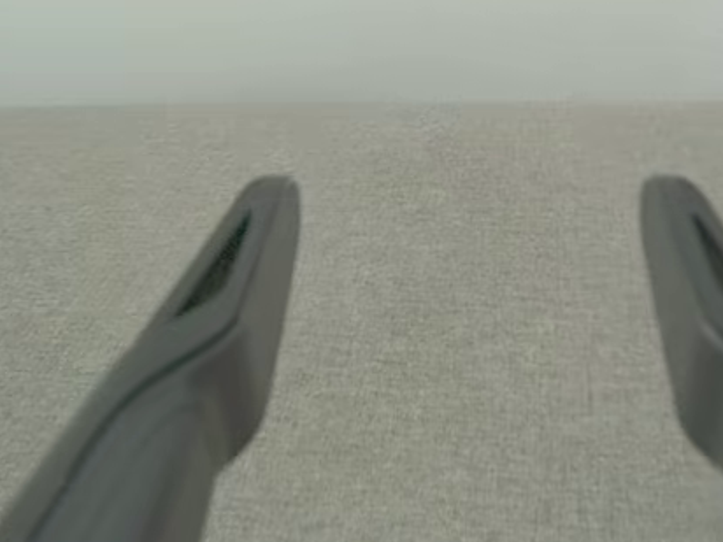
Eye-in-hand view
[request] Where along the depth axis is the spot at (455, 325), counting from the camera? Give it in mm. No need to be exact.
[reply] 332 millimeters
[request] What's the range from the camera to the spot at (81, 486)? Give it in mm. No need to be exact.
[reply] 73 millimeters
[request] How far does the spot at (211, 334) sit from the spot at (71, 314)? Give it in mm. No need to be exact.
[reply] 305 millimeters
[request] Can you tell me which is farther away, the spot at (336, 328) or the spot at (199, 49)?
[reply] the spot at (199, 49)
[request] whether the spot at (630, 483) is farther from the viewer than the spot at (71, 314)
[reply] nope
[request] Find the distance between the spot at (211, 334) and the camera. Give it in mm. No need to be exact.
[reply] 86 millimeters
